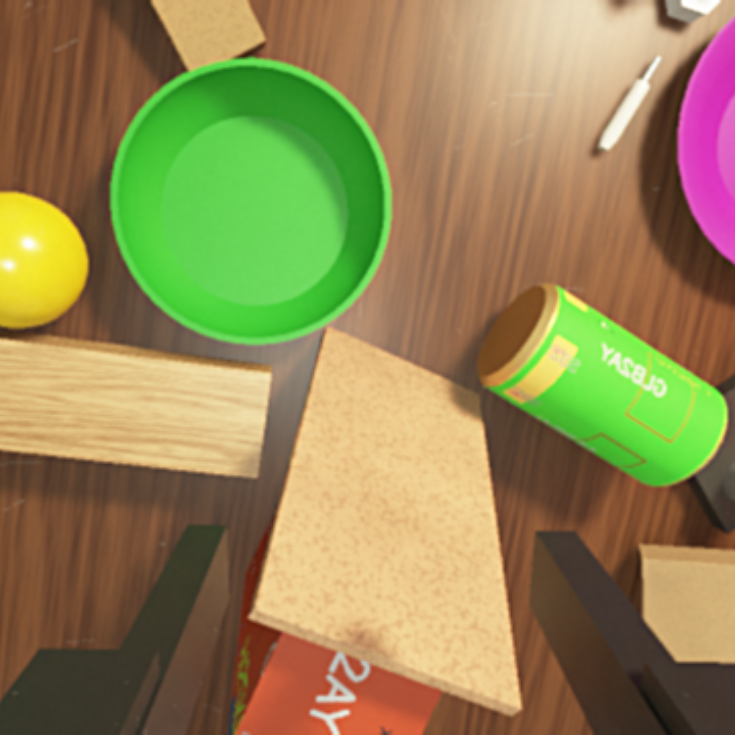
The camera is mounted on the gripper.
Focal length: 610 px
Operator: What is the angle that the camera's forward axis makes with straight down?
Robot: 11 deg
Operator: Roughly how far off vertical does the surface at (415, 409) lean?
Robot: 29 deg
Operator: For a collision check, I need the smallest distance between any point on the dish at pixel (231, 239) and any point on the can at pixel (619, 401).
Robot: 0.081 metres
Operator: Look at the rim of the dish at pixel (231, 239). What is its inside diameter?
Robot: 0.136 metres
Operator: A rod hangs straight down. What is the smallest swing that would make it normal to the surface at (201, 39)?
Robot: 9 deg
